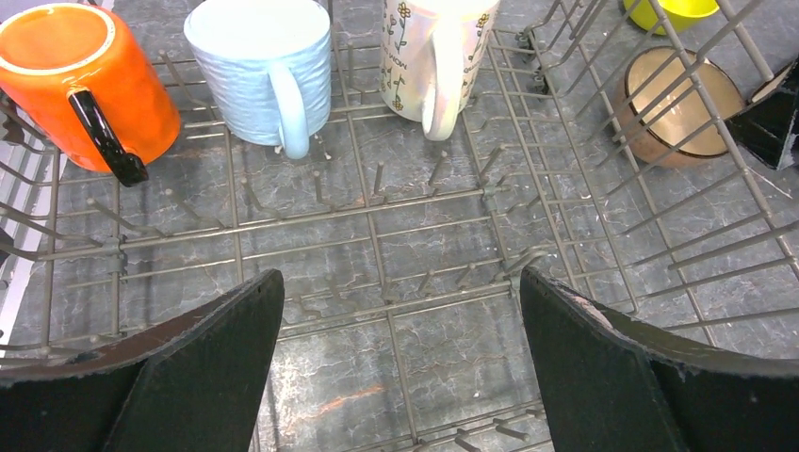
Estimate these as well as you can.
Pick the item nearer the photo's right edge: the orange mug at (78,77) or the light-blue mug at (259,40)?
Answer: The light-blue mug.
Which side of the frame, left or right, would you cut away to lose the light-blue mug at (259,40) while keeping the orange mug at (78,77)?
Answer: Right.
